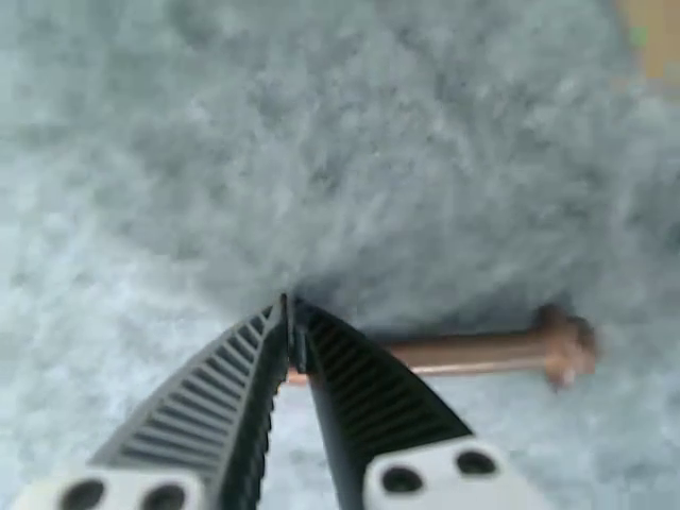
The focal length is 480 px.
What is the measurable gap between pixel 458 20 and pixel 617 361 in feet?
0.341

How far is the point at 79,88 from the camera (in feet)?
0.349

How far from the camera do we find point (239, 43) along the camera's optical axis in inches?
4.09

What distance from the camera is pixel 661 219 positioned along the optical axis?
121 millimetres

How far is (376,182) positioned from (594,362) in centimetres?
7.6

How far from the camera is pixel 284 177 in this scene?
0.115m

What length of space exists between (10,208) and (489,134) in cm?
11.6

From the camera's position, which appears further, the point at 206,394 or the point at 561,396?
the point at 561,396

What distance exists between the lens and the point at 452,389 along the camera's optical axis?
14.1cm

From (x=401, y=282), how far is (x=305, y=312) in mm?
27

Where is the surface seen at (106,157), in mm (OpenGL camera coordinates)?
(-55, 24, -112)

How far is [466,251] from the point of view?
124 millimetres

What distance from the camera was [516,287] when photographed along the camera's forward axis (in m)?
0.128

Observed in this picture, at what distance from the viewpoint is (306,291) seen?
0.420 feet

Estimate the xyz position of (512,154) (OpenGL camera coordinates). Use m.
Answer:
(0.041, 0.025, -0.113)

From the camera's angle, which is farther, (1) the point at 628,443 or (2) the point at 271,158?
(1) the point at 628,443

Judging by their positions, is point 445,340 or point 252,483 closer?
point 252,483

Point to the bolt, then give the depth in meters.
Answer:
[478, 356], 0.129 meters
